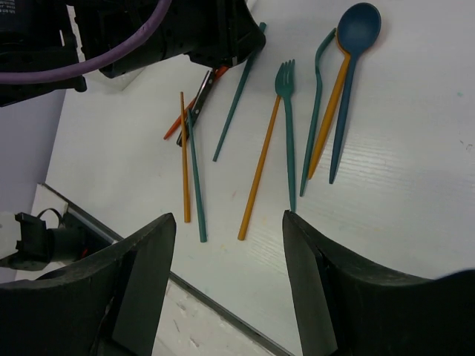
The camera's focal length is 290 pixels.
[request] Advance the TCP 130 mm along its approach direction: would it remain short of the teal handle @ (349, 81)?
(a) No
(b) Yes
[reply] b
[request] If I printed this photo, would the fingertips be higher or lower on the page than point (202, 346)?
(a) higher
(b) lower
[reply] a
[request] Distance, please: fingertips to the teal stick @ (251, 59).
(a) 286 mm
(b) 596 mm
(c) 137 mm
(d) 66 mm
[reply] a
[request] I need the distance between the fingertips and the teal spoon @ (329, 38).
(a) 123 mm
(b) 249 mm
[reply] b
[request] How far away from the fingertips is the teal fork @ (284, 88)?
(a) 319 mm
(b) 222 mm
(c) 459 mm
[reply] b
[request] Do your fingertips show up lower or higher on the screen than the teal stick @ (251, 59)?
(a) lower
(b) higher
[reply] a
